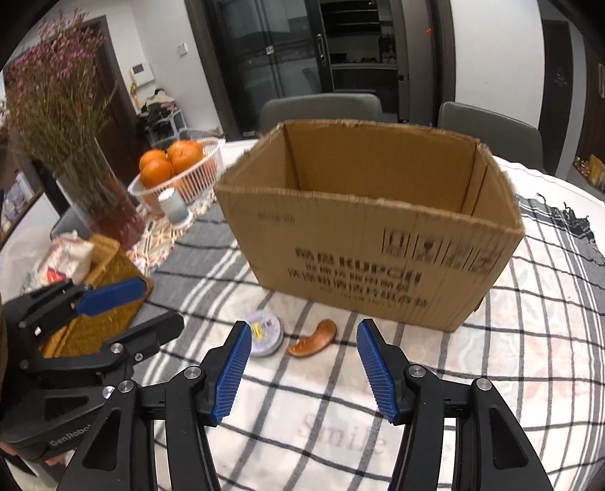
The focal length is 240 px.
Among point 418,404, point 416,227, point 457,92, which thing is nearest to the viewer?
point 418,404

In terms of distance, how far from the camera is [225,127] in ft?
5.289

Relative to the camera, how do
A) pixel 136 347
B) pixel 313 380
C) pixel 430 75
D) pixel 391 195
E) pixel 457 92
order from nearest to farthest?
pixel 136 347
pixel 313 380
pixel 391 195
pixel 457 92
pixel 430 75

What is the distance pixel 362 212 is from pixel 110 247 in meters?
0.342

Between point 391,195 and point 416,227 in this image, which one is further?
point 391,195

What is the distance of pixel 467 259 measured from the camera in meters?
0.129

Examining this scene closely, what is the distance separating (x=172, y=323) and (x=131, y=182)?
1.961 m

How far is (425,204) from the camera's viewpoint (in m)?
0.271

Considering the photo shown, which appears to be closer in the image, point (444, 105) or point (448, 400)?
point (448, 400)

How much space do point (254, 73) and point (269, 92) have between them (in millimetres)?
181

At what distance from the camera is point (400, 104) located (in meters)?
1.324

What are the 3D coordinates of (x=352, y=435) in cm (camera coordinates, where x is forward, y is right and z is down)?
(15.9, 4.5, 16.5)

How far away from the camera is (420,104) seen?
1.245m

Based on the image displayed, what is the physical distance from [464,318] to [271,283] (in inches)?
8.20

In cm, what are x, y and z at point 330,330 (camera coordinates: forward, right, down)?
(22.8, 2.8, 8.5)

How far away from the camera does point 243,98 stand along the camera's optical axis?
150.3cm

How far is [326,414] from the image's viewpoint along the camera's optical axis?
0.582 feet

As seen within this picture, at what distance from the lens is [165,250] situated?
389 mm

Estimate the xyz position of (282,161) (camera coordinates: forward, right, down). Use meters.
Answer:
(0.280, -0.024, -0.103)

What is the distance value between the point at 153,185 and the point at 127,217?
0.288 ft

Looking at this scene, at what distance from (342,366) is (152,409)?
0.188m

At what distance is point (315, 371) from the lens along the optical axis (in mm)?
210

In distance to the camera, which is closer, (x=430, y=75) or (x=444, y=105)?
(x=444, y=105)
